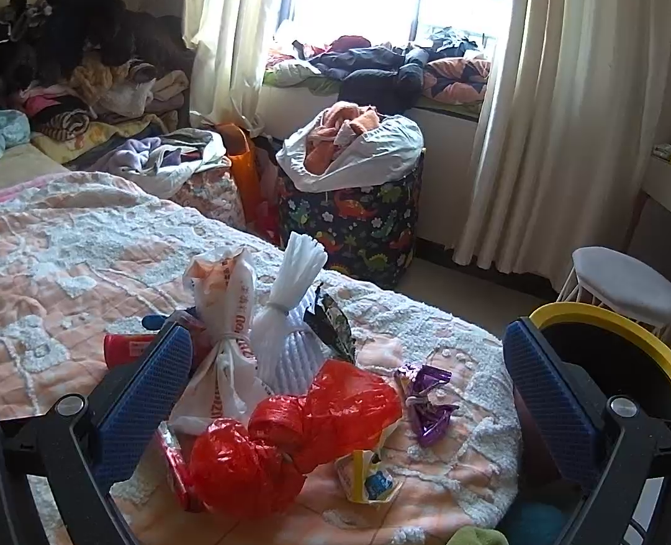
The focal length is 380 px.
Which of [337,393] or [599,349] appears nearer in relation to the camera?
[337,393]

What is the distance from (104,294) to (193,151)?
1174mm

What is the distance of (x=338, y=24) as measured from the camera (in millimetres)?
2073

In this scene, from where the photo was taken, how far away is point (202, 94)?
1.614m

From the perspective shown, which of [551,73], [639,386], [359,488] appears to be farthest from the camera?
[551,73]

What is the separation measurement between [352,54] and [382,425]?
5.398ft

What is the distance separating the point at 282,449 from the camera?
0.204 m

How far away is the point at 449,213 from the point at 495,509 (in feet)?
4.467

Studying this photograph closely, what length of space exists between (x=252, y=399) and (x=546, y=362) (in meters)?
0.217

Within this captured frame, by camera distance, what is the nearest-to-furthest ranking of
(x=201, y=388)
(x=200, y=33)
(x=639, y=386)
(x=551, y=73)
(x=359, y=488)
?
(x=359, y=488) → (x=201, y=388) → (x=639, y=386) → (x=551, y=73) → (x=200, y=33)

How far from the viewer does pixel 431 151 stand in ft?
4.717

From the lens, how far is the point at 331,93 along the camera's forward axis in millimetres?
1570

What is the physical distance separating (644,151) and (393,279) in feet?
3.545

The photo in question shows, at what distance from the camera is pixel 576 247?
4.045 feet

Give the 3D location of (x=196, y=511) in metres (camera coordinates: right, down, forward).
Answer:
(-0.086, 0.153, 0.195)

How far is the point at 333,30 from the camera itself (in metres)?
1.775

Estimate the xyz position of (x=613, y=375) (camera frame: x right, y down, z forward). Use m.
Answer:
(0.398, 0.164, 0.433)

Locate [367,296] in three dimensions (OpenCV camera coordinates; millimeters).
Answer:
(38, 29, 464)

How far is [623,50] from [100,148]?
2054mm

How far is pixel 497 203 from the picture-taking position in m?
1.291

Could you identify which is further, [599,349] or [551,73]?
[551,73]

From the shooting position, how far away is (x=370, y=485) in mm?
227

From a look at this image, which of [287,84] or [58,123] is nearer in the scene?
[58,123]
